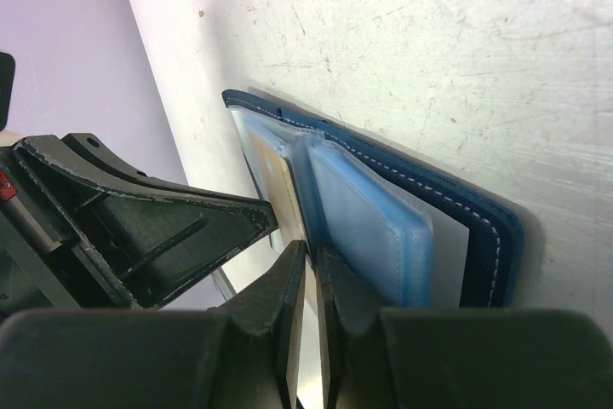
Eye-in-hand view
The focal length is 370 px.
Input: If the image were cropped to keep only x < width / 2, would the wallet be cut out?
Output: Yes.
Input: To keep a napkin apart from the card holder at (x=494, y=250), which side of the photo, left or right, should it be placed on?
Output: Left.
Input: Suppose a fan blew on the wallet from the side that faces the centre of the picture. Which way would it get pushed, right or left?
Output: Right.
